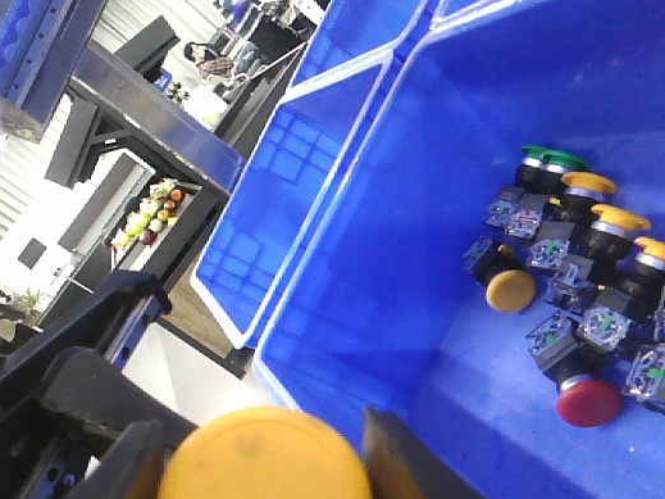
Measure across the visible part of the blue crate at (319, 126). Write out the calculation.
True size: about 33.3 cm
Opposite edges: (218, 318), (352, 61)
Size in the image = sqrt((352 - 218)^2 + (318 - 61)^2) = 290 px
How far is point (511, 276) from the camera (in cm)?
50.5
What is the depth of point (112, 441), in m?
0.17
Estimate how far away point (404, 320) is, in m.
0.58
